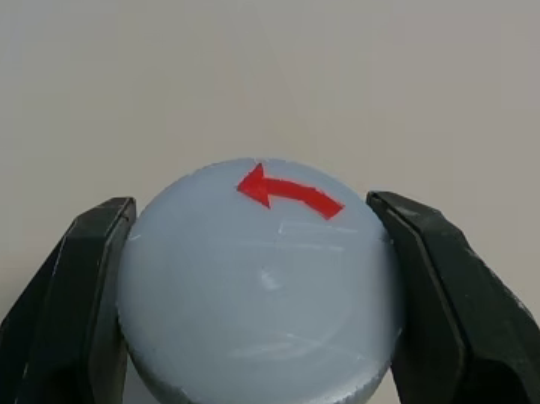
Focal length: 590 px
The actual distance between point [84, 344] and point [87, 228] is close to 0.027 m.
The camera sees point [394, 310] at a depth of 0.102 m.
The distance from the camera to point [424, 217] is 0.109 m.
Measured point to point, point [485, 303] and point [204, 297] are 0.042 m apart.
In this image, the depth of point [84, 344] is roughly 0.078 m.
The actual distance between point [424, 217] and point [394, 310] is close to 0.018 m.
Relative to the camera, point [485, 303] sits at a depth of 0.089 m.
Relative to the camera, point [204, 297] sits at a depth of 0.095 m.
